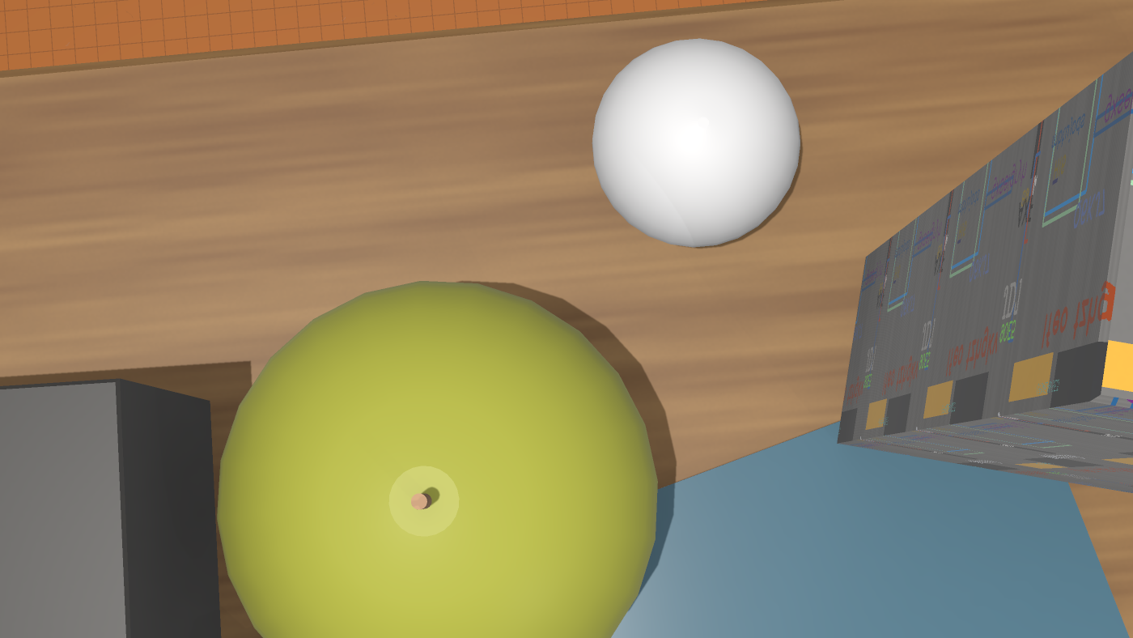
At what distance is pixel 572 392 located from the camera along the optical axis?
308 mm

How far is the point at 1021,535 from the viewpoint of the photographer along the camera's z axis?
366 mm

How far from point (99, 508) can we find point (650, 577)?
4.67 inches

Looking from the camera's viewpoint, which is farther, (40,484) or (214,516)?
(214,516)

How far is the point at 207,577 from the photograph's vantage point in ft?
1.159

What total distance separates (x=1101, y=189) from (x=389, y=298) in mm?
148

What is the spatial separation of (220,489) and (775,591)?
11.3cm

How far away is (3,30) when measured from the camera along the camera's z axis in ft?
4.393

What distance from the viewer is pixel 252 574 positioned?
1.008 feet

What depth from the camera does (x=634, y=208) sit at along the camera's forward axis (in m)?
0.346

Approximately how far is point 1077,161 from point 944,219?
3.06 inches

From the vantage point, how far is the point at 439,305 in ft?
1.028

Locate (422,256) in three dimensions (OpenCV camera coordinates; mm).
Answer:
(-29, -13, 373)

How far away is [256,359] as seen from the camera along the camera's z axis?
0.371 m

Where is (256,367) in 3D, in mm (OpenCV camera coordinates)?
(-62, 10, 371)

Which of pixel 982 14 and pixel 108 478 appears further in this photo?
pixel 982 14

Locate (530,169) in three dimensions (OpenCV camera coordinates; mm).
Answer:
(-7, -30, 374)

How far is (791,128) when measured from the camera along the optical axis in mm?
345

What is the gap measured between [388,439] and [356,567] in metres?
0.021

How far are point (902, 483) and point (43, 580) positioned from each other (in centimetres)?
16.8
